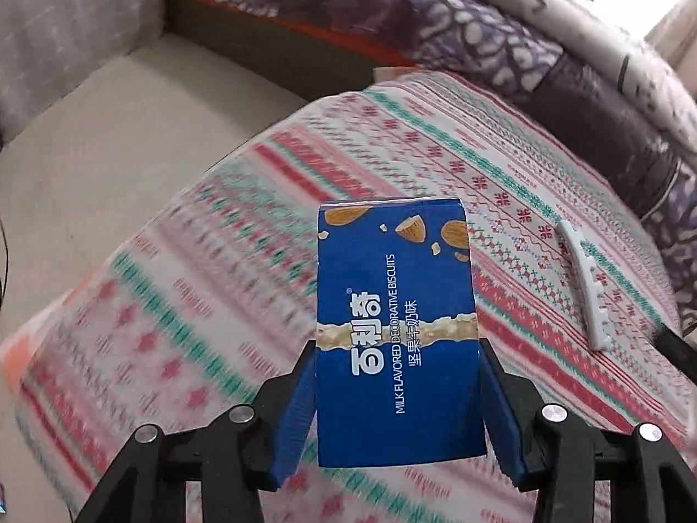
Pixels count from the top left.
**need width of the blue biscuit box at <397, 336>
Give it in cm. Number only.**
5.4

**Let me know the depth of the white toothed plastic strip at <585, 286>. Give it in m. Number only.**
0.303

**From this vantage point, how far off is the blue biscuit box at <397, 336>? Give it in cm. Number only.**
10.9

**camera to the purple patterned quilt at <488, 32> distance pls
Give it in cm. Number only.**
42.1

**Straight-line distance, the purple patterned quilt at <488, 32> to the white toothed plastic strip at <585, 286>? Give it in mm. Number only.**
400

